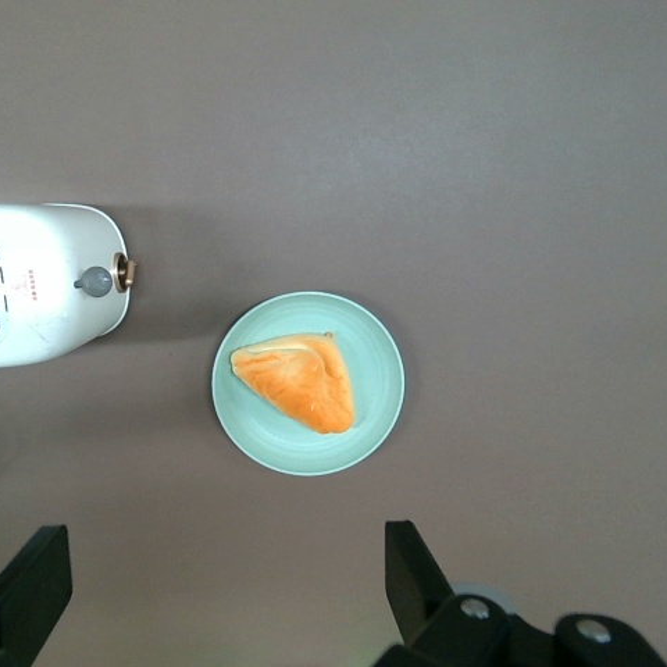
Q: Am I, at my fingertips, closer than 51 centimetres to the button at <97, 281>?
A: Yes
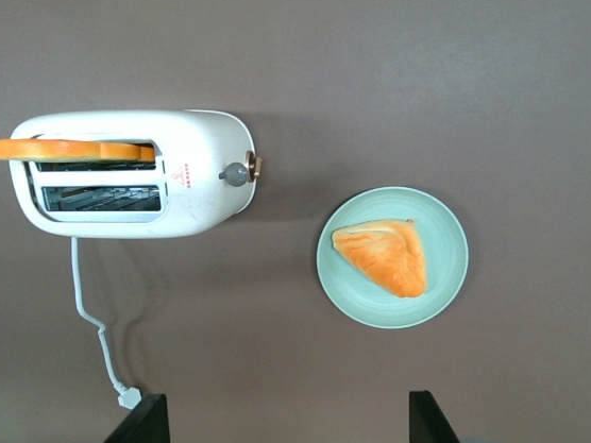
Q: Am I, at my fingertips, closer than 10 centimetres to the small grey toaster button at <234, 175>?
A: No
